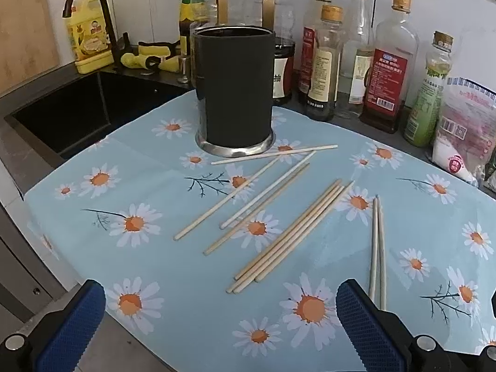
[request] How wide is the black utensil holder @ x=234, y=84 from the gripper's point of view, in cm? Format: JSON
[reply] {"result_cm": 10.3}
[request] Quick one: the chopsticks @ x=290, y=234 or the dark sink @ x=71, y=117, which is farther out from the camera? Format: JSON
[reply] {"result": "dark sink"}
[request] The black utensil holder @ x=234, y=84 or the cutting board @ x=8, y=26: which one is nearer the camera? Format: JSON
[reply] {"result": "black utensil holder"}
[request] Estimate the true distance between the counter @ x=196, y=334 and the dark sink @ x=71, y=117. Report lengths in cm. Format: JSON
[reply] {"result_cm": 77.2}
